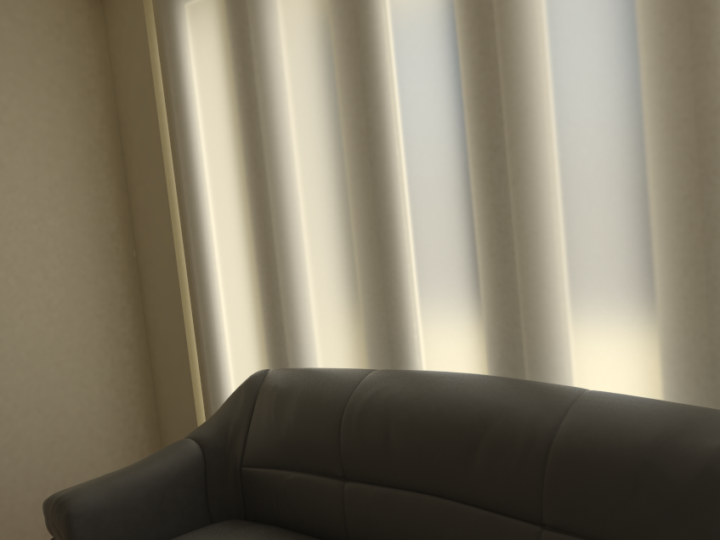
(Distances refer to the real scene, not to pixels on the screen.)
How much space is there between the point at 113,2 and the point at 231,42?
0.93m

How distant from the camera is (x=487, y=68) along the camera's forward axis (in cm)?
228

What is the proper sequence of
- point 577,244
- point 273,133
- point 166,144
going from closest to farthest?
point 577,244, point 273,133, point 166,144

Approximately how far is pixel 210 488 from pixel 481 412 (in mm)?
1139

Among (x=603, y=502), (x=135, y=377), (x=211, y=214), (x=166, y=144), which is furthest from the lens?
(x=135, y=377)

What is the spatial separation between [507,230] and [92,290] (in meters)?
2.16

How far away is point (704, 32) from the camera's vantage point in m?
1.87

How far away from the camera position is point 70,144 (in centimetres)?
352

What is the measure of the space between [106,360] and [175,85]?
53.6 inches

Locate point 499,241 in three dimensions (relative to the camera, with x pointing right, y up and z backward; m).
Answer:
(0.43, 0.09, -2.34)

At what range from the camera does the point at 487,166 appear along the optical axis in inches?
91.7

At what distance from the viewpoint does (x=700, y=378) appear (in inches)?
78.3

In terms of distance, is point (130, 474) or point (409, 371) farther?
point (130, 474)

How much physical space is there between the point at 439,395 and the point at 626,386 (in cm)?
52

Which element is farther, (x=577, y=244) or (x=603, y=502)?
(x=577, y=244)

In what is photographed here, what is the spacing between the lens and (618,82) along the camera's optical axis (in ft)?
6.65

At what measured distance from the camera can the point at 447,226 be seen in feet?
8.07

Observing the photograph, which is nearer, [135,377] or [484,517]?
[484,517]

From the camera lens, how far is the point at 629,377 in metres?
2.12

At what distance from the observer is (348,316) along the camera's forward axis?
281cm

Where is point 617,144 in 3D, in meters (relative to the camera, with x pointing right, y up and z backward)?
(0.70, 0.34, -2.05)

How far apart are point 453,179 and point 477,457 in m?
0.89

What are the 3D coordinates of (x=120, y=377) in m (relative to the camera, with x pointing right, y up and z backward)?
(-1.18, -0.53, -3.69)
